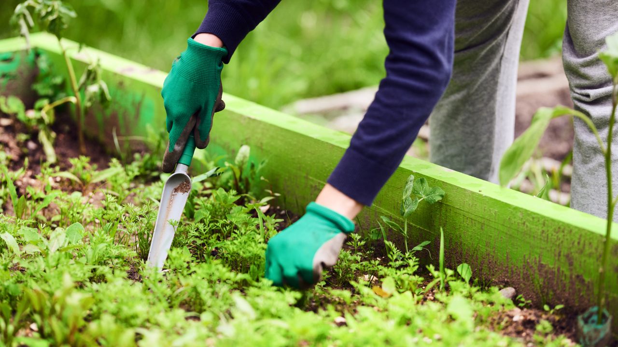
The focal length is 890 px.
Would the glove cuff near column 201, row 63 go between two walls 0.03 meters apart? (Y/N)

N

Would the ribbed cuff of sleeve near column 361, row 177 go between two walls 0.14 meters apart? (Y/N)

Y

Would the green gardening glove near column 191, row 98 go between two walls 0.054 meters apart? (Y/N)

N

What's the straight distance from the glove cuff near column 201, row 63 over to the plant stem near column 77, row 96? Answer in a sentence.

I get 0.46 meters.

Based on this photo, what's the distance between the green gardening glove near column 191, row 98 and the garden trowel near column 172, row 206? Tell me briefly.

Looks like 0.17 meters.

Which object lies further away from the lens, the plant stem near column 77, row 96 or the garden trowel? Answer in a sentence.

The plant stem is deeper.

